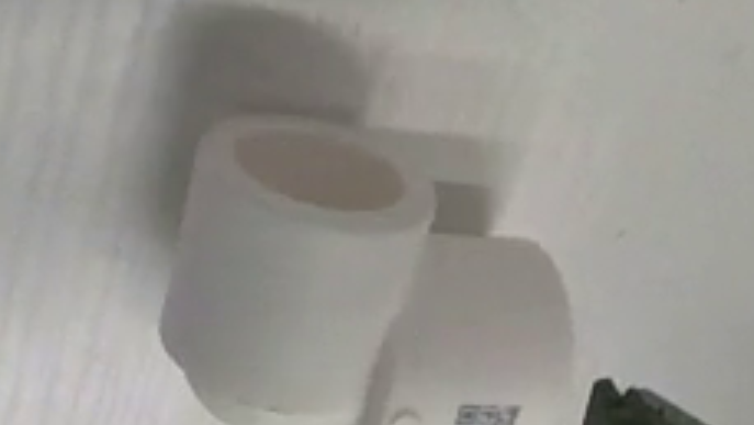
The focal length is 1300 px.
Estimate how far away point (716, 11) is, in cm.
19.8
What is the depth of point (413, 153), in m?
0.200
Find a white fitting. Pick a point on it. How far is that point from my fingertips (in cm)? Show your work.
Where the fingertips would meet: at (269, 416), depth ≈ 14.9 cm
White fitting: at (301, 228), depth ≈ 16.2 cm
Ahead = object depth − fingertip depth = 16.2 − 14.9 = 1.3 cm
Right of the fingertips ≈ 0.4 cm
Down from the fingertips ≈ -2.2 cm
Distance = √(ahead² + right² + down²) = √(1.3² + 0.4² + (-2.2)²) = 2.6 cm
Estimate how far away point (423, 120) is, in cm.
19.7
